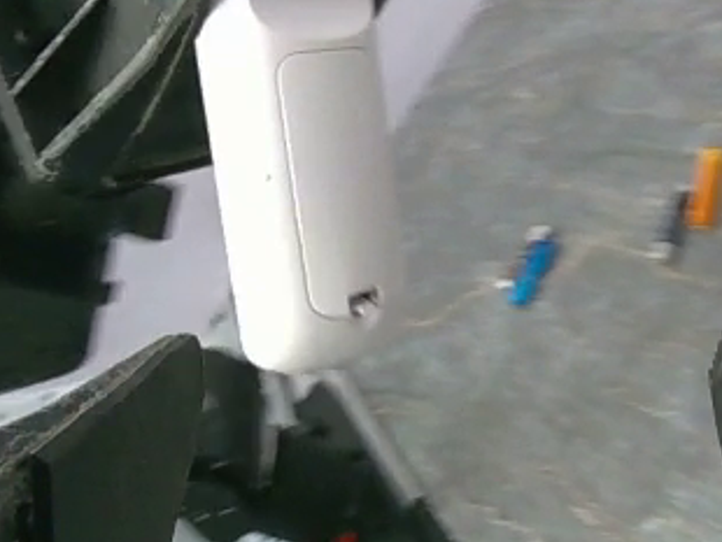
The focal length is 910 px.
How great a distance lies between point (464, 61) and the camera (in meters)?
0.692

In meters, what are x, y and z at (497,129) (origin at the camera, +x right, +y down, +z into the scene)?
(0.094, -0.098, 0.617)

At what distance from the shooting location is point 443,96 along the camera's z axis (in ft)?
2.280

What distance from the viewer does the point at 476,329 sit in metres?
0.542

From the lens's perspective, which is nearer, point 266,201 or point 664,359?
point 266,201

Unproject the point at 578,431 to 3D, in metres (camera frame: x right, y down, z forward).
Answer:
(0.108, 0.079, 0.444)

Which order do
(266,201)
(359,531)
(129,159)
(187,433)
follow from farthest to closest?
1. (359,531)
2. (129,159)
3. (266,201)
4. (187,433)

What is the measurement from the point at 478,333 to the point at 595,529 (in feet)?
0.508

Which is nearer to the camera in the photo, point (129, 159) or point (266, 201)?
point (266, 201)

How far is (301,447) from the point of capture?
1.744 feet

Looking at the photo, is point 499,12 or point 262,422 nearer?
point 262,422

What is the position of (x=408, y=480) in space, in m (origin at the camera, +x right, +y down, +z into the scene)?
(0.029, 0.121, 0.532)

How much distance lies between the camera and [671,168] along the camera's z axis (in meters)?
0.469

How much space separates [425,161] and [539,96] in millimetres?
112

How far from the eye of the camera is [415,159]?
68.6 centimetres

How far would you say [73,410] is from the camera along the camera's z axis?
0.370 ft

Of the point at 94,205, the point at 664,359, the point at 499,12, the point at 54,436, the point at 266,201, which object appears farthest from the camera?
the point at 499,12

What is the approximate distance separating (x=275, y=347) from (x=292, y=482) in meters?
0.318

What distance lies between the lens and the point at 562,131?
558mm

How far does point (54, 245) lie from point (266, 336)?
18.6 cm

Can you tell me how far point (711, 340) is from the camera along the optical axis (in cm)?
40.3

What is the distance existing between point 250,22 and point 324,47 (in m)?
0.018

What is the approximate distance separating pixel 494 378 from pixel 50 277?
24.9 centimetres
